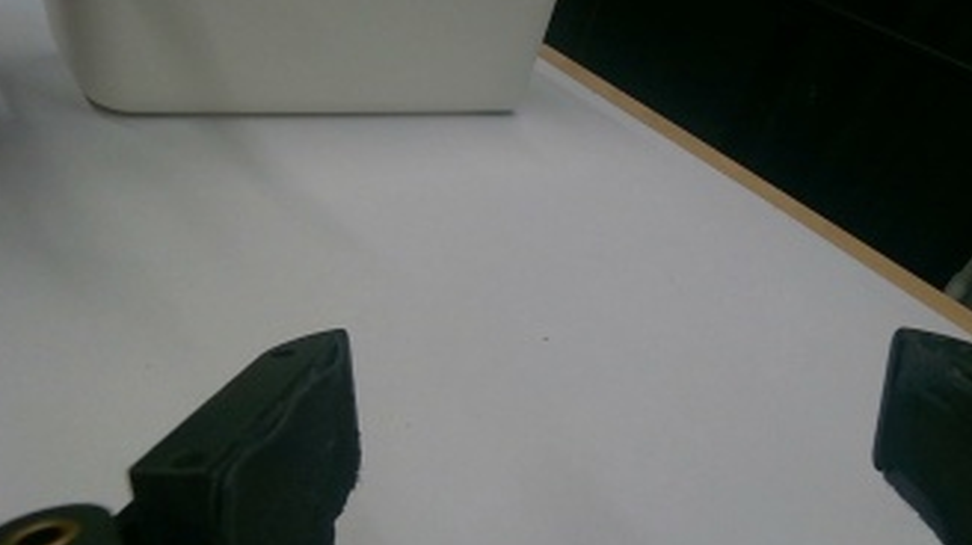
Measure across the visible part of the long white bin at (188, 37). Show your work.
True span ≈ 26.1 cm
Edge pixels: (57, 38), (540, 38)
Span in the image = 540 - 57 = 483 px
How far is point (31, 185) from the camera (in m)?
0.255
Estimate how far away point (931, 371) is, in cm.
8.5
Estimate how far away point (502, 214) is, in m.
0.348
